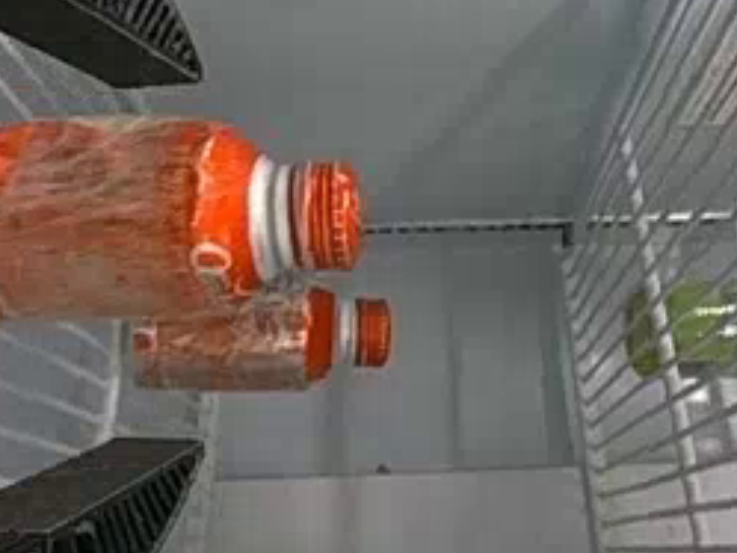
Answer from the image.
Prompt: Between pixel (x=19, y=238) and pixel (x=552, y=291), which is further from where the shot was taken?
Response: Pixel (x=552, y=291).

Prompt: Out of pixel (x=546, y=267) and pixel (x=167, y=374), which one is the farther away?
Response: Pixel (x=546, y=267).

Prompt: Is it pixel (x=732, y=521) or pixel (x=202, y=36) that's farther from the camera?
Response: Pixel (x=732, y=521).

Prompt: Compute the depth of pixel (x=256, y=368) in camera coordinates. Measure in millimeters.
Response: 327 mm.

Prompt: In the actual world, pixel (x=732, y=521) is how far from pixel (x=256, y=368)? Measure in millimeters.
Response: 358 mm.

